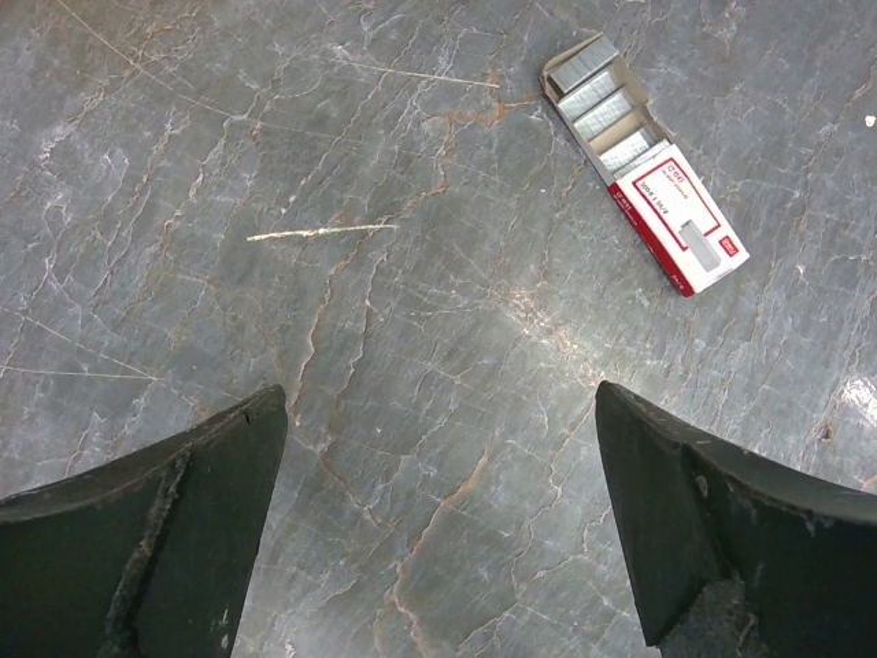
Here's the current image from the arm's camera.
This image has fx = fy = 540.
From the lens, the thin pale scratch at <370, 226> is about 25.6cm away.
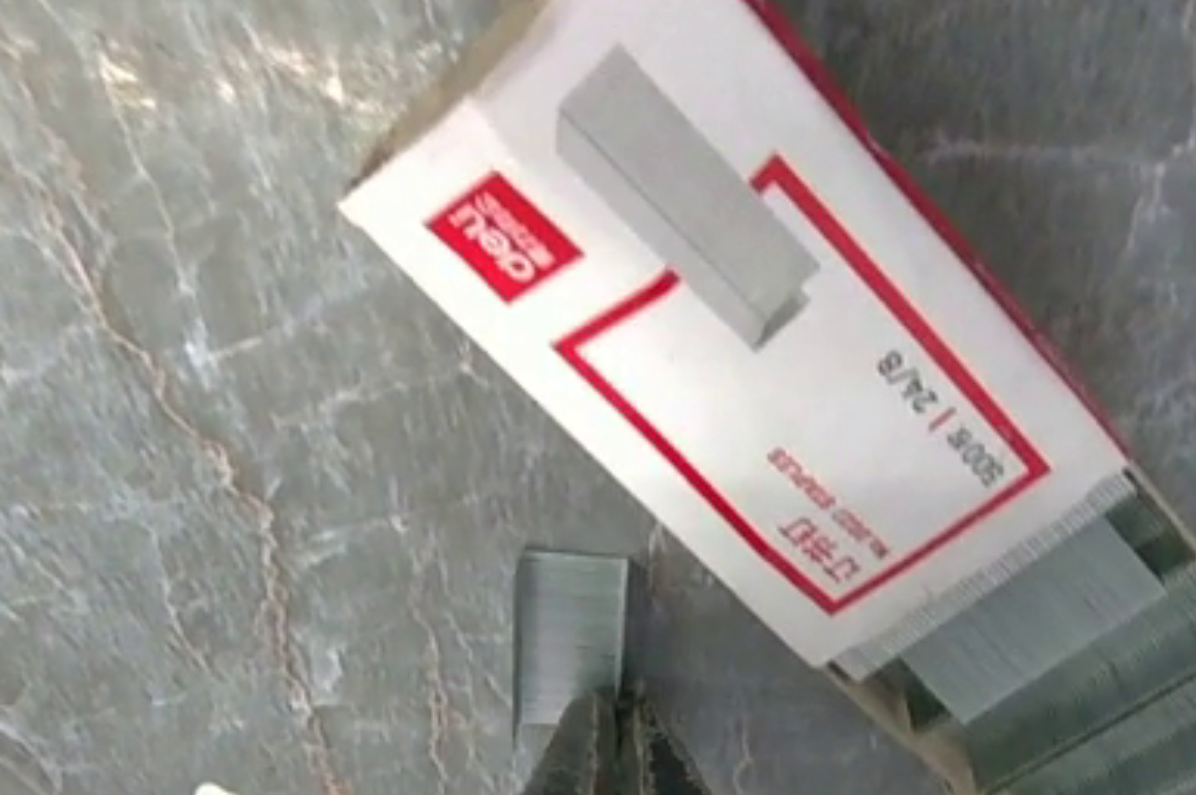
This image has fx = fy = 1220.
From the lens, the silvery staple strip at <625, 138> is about 9.4cm away.
